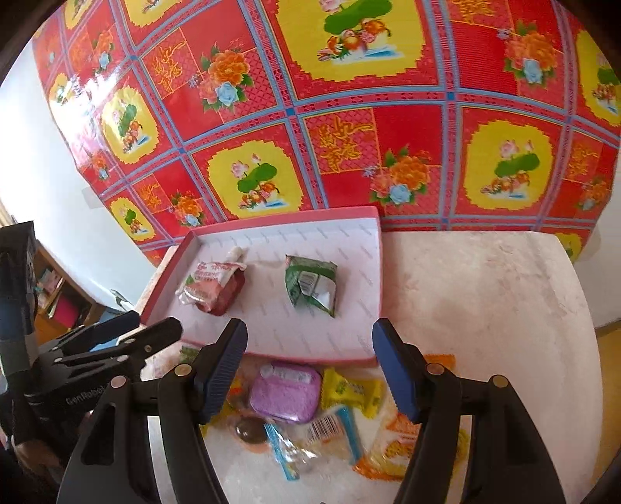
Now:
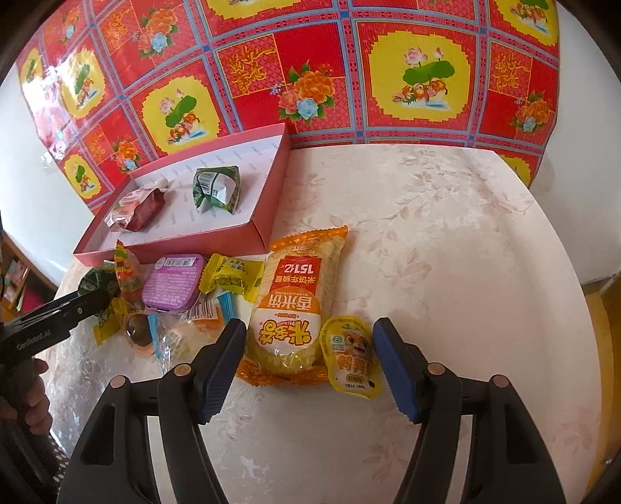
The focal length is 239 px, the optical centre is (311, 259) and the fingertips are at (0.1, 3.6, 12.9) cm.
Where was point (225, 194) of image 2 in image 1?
[328, 299]
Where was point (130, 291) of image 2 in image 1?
[231, 389]
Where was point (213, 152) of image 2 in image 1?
[293, 224]
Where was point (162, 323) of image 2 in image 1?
[287, 438]
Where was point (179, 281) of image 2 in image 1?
[297, 397]
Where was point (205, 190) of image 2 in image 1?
[305, 291]
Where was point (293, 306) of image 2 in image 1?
[413, 430]
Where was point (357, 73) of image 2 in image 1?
[454, 163]
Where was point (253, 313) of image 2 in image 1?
[380, 433]
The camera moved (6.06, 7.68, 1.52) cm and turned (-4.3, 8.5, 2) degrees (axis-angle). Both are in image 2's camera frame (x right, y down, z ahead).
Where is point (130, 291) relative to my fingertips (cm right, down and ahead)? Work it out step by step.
Match in image 1: (231, 389)
Lens distortion: too large to triangulate
Estimated depth ≈ 14.3 cm
Right of the camera ≈ -13.8 cm
Down from the camera ≈ 2.4 cm
From the fingertips = (right, down, depth) − fingertips = (-13.8, 2.4, 14.3) − (0.1, 3.6, 12.9) = (-13.9, -1.2, 1.4) cm
Between the fingers? no
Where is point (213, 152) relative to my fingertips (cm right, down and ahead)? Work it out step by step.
Match in image 1: (293, 224)
Lens distortion: too large to triangulate
Estimated depth ≈ 27.0 cm
Right of the camera ≈ -12.8 cm
Down from the camera ≈ -14.1 cm
From the fingertips = (right, down, depth) − fingertips = (-12.8, -14.1, 27.0) − (0.1, 3.6, 12.9) = (-12.9, -17.7, 14.1) cm
Between the fingers? no
